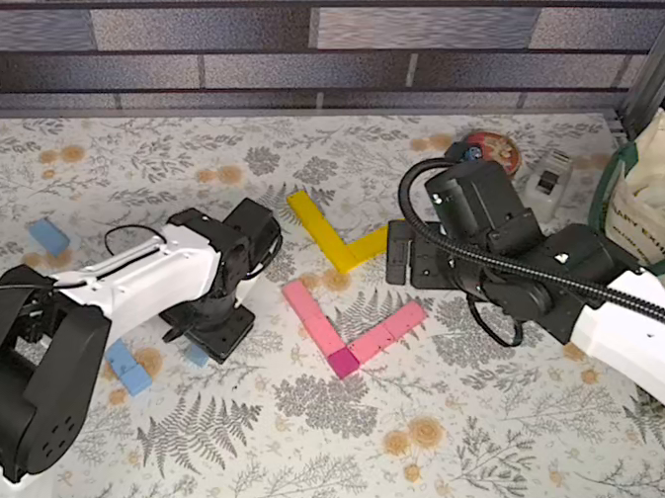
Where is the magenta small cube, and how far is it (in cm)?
(344, 361), 94.3 cm
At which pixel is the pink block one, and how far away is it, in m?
(401, 322), 0.983 m
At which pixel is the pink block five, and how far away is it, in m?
(303, 303), 1.002 m
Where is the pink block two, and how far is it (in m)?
(373, 342), 0.959 m
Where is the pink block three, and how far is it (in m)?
(322, 328), 0.972 m
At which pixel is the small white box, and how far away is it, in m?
(544, 184), 1.087 m
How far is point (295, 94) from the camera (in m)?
1.25
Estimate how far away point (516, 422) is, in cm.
89.9
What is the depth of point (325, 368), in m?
0.94
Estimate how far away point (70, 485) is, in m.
0.85
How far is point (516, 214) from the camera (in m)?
0.59
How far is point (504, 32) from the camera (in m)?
1.16
